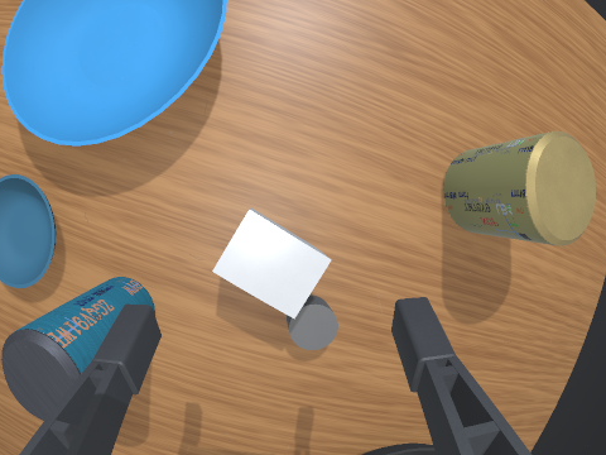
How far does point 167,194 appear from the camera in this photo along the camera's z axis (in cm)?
25.1

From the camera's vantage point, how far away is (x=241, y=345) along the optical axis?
26.6cm

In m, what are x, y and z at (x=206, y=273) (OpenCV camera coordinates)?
(-0.074, 0.035, 0.259)

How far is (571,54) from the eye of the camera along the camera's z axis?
29.0cm

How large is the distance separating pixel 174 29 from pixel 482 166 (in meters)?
0.26

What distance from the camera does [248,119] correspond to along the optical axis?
0.26 meters

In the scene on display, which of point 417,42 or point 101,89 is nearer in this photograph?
point 101,89

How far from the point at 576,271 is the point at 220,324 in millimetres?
378

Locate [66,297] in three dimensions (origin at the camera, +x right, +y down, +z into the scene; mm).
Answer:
(-202, 59, 245)

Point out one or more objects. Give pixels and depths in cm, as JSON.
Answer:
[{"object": "cylinder", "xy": [313, 325], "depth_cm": 24.5}, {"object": "block", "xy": [272, 263], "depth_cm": 20.5}, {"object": "bowl", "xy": [104, 63], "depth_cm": 23.2}, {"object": "can", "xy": [65, 344], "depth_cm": 12.9}]

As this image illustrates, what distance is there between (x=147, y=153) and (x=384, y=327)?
23.9 cm

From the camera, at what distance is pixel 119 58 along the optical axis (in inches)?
9.20

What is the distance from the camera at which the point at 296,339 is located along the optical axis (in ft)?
0.80

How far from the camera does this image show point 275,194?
26.1 centimetres

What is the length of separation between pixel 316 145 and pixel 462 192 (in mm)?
118

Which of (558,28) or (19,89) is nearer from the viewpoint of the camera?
(19,89)

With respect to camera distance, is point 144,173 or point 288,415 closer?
point 144,173

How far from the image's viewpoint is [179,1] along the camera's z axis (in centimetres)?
23.1
